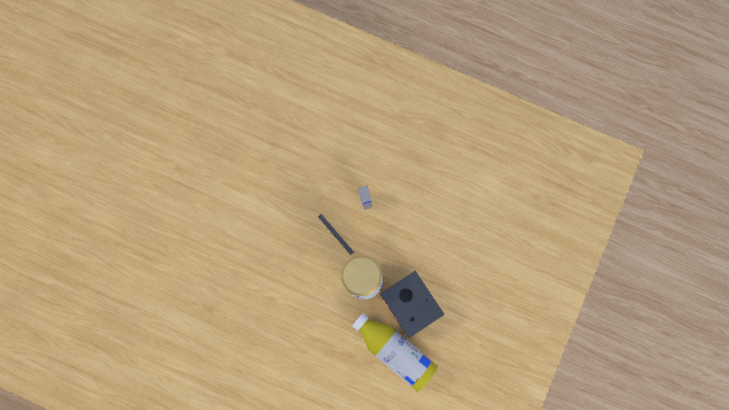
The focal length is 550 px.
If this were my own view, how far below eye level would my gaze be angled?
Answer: Approximately 78°.
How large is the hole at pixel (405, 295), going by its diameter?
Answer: Approximately 2.4 centimetres.
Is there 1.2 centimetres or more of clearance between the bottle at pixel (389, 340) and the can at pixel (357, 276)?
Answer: Yes.
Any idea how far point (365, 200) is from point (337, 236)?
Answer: Approximately 9.7 centimetres.
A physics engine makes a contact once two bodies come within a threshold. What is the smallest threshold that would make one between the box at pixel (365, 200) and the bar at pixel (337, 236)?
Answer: Approximately 6.4 centimetres.
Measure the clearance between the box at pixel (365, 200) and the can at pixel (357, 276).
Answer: Approximately 9.8 centimetres.
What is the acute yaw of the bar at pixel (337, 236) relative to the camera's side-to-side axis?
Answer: Approximately 50°.
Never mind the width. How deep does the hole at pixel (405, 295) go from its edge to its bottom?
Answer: Approximately 4.5 centimetres.
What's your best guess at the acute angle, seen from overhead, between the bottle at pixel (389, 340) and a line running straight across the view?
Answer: Approximately 40°.
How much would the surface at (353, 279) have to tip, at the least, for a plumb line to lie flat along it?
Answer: Approximately 90°.
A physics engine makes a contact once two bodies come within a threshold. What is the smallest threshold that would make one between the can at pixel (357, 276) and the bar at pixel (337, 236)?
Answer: Approximately 2.1 centimetres.
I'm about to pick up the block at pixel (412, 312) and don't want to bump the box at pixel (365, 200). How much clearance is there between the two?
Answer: Approximately 14.3 centimetres.
